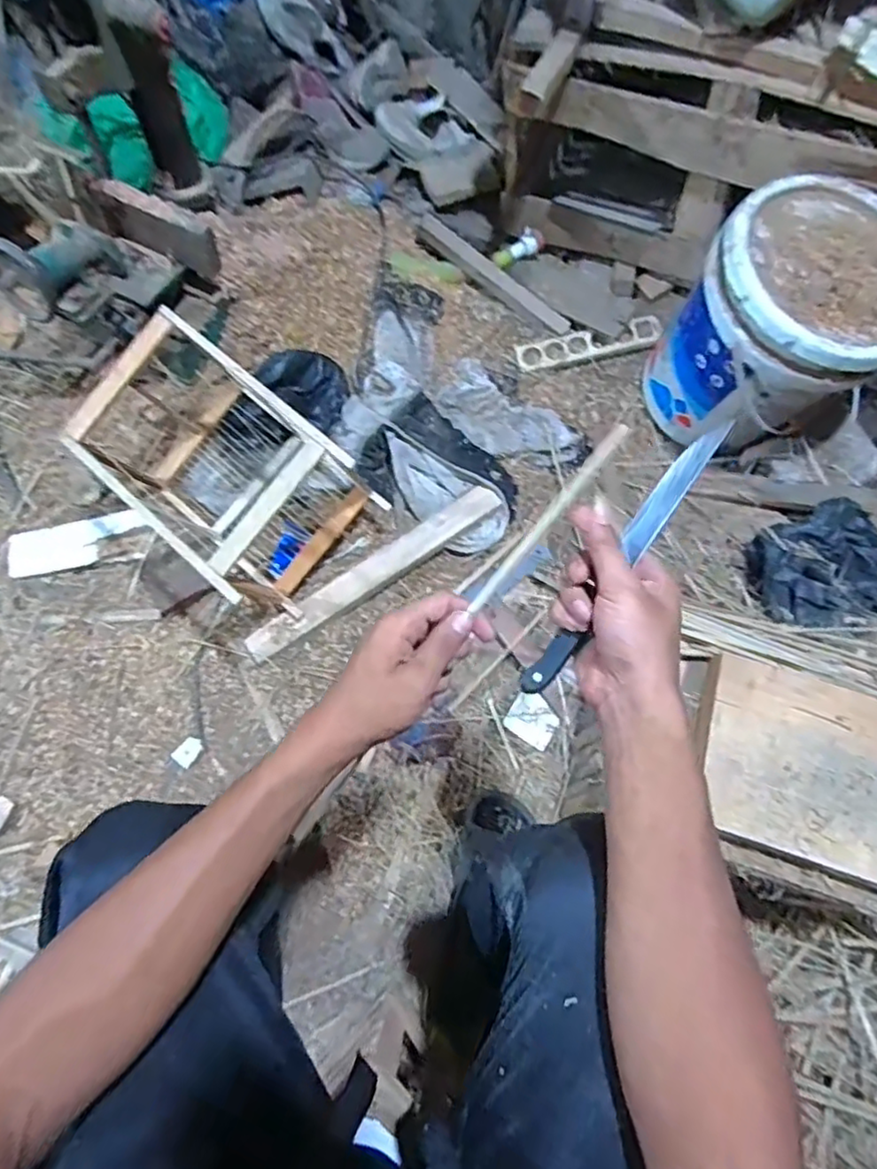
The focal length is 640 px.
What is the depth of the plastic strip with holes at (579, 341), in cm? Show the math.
Opposite edges: (516, 362), (662, 328)
Physical size across the line of sight ≈ 29.0 cm
Size in pixels = sqrt((662 - 516)^2 + (362 - 328)^2) = 150 px
Distance = focal length * physical size / size in pixels = 640 * 29.0 / 150 = 123.7 cm
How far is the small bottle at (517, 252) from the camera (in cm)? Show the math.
Opposite edges: (497, 267), (541, 234)
Physical size across the line of sight ≈ 11.1 cm
Size in pixels = sqrt((541 - 497)^2 + (267 - 234)^2) = 55 px
Distance = focal length * physical size / size in pixels = 640 * 11.1 / 55 = 129.2 cm
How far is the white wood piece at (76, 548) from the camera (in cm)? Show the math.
Opposite edges: (7, 554), (145, 523)
Physical size across the line of sight ≈ 23.0 cm
Size in pixels = sqrt((145 - 7)^2 + (554 - 523)^2) = 141 px
Distance = focal length * physical size / size in pixels = 640 * 23.0 / 141 = 104.4 cm
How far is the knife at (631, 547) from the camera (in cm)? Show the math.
Opposite edges: (715, 429), (528, 693)
Physical size across the line of sight ≈ 21.8 cm
Size in pixels = sqrt((715 - 528)^2 + (693 - 429)^2) = 324 px
Distance = focal length * physical size / size in pixels = 640 * 21.8 / 324 = 43.1 cm
